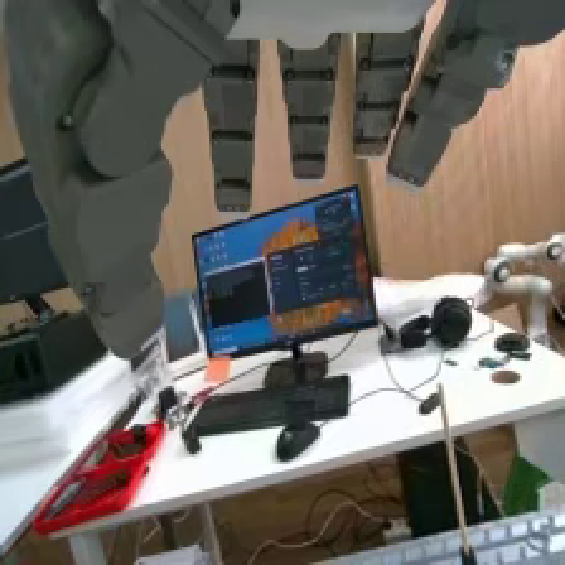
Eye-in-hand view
[INFO] the monitor at (288, 278) camera depth: 1064 mm
[INFO] approx. length of the monitor at (288, 278): 529 mm
